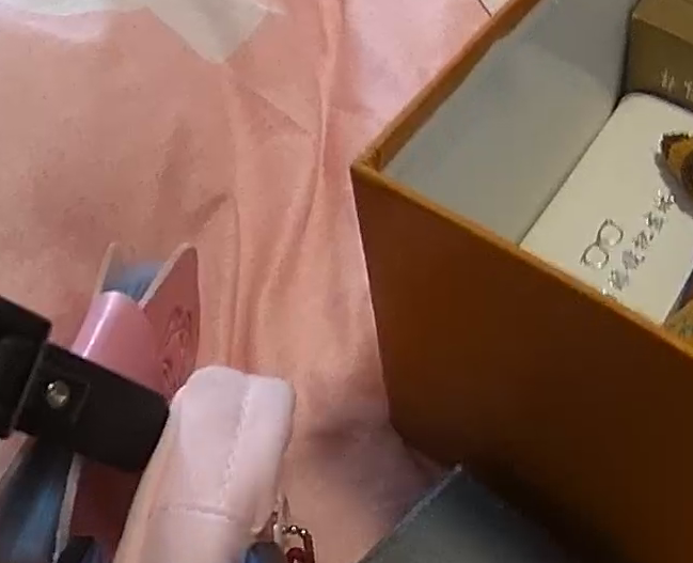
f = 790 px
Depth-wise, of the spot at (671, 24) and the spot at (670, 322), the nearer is the spot at (670, 322).
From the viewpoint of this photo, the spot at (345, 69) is 325 mm away.
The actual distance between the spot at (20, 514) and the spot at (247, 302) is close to 127 mm.
